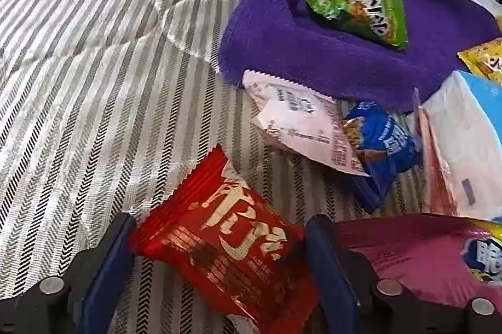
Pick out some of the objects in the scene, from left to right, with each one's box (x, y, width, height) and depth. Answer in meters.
light pink snack packet: [243, 70, 124, 106]; 0.140 m
blue snack packet: [343, 101, 76, 112]; 0.157 m

